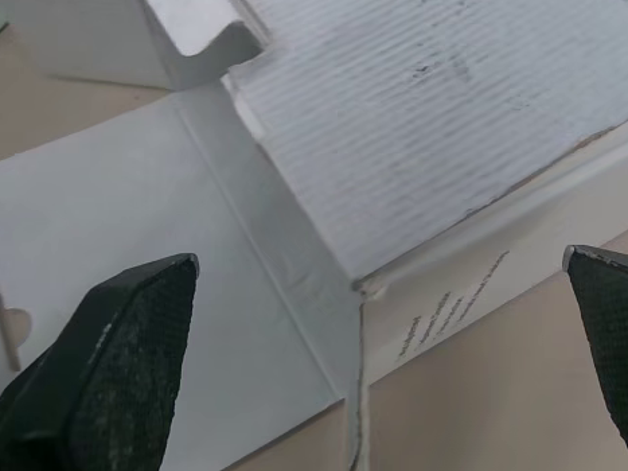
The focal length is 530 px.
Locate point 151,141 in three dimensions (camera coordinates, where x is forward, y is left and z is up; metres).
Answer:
(0.215, 0.066, 0.038)

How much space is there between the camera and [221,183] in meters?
0.203

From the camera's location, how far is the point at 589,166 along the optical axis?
99 mm

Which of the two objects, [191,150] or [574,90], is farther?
[191,150]

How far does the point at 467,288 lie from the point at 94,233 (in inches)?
5.40

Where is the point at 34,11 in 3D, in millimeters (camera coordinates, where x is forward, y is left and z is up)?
(189, 100, 80)

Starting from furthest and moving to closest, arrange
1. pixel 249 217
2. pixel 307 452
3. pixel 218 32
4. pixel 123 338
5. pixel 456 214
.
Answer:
pixel 249 217 → pixel 307 452 → pixel 218 32 → pixel 456 214 → pixel 123 338

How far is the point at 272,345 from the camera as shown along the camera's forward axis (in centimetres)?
17.1

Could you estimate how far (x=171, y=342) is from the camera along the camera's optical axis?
0.087 metres

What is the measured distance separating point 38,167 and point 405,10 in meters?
0.163

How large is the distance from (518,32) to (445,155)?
0.116 ft

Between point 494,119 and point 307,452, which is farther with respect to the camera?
point 307,452

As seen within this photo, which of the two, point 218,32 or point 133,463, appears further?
point 218,32

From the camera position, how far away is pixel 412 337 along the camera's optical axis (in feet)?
0.439

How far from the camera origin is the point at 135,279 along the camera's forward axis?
8.2 centimetres

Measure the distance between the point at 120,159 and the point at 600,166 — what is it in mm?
174

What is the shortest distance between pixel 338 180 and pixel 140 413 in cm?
5.1

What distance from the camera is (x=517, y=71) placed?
0.335 feet

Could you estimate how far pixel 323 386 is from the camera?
16.4 cm

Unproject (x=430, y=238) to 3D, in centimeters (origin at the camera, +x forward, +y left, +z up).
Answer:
(9.0, -2.0, -0.1)

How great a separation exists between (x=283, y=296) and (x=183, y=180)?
0.207ft

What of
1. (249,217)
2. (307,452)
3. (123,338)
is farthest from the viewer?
(249,217)

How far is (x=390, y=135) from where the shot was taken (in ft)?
0.328
